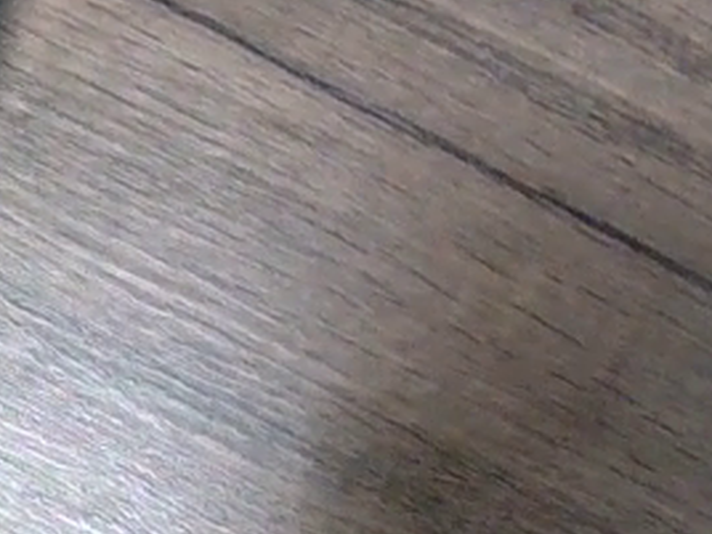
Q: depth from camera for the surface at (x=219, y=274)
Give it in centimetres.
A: 12.6 centimetres.
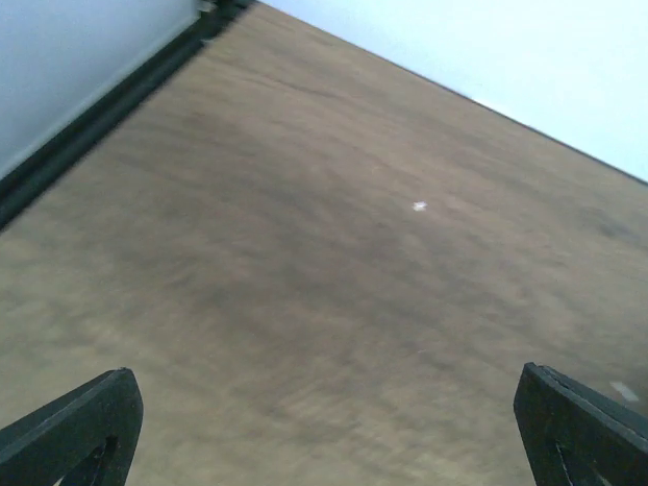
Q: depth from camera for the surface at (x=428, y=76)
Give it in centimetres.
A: 42.4 centimetres.
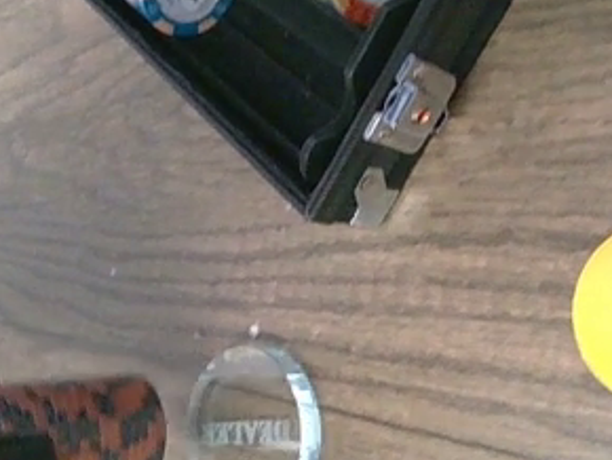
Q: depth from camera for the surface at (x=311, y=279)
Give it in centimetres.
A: 29.1 centimetres.
